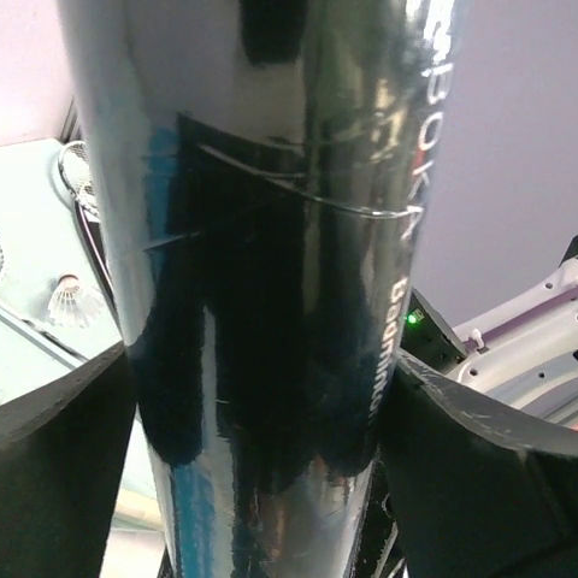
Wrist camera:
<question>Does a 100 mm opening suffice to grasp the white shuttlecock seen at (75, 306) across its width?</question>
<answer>yes</answer>
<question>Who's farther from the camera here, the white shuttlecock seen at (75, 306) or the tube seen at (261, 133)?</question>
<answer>the white shuttlecock</answer>
